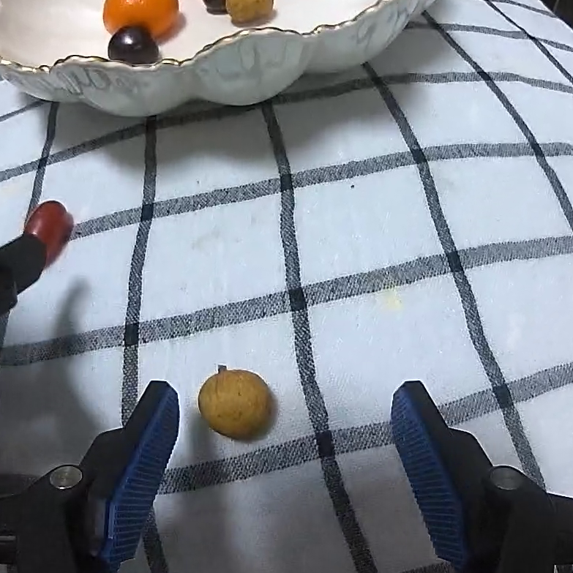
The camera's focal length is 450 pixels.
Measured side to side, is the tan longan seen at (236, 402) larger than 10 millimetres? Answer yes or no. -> yes
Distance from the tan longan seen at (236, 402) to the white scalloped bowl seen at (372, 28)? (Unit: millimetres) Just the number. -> 143
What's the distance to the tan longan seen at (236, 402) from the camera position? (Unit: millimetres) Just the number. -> 127
